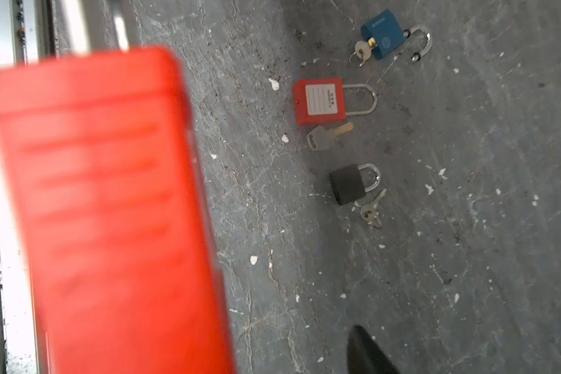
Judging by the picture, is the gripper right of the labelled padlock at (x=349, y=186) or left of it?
left
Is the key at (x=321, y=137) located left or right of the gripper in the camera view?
right
